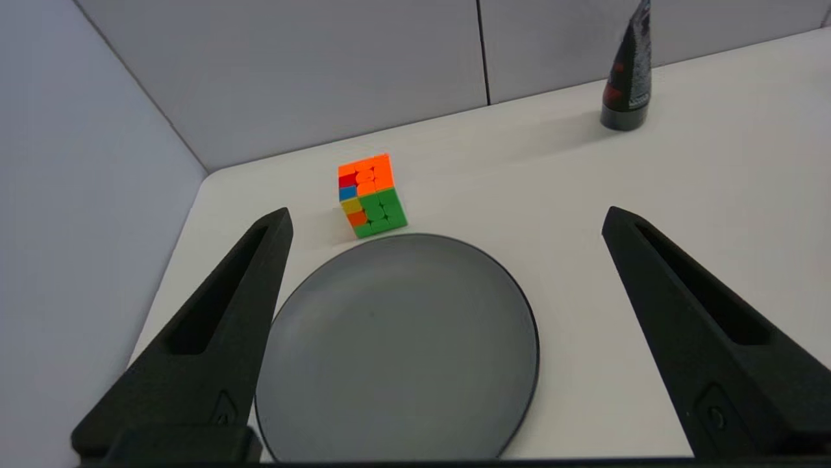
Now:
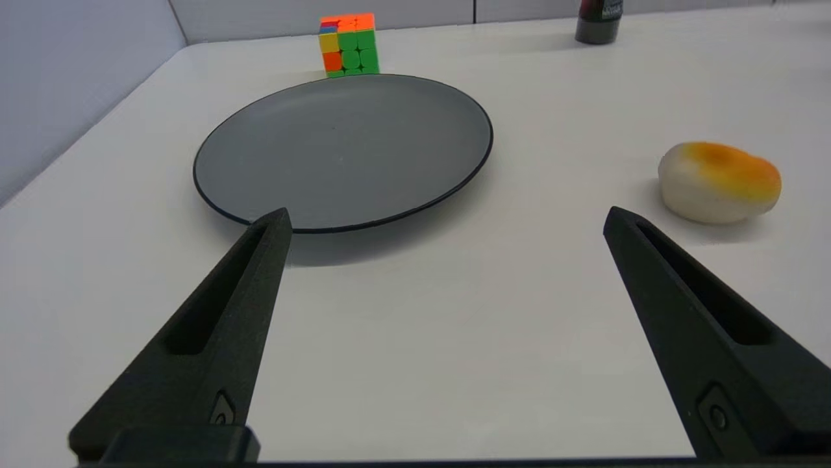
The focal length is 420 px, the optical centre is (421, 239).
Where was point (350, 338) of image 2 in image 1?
out of view
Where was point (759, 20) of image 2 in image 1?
[807, 62]
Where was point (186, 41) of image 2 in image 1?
[205, 170]
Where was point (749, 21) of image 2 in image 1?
[796, 64]
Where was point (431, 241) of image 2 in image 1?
out of view
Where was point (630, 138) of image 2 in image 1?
hidden
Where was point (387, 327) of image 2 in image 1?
out of view
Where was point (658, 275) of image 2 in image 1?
on the gripper
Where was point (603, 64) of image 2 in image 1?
[636, 165]
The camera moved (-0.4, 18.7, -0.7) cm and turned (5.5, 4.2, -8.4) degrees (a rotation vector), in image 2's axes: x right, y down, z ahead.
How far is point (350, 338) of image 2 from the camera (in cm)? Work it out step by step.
In image 1: out of view, so can't triangulate
Depth by eye ≈ 21.3 cm
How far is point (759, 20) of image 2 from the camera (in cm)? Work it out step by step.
In image 1: (807, 62)
Lens distortion: small
Without the rotation = (807, 62) rotated by (-5.5, -4.2, 8.4) degrees = (761, 167)
Shift in y = 167 - 20 = 147 px
Pixels from centre = 167 - 239 = -72 px
Depth = (focal length · move down - pixels from centre · move ahead) / shift = (420 · 18.7 - (-72) · (-0.7)) / 147 = (7854 - 50.4) / 147 = 7803.6 / 147 = 53.1 cm
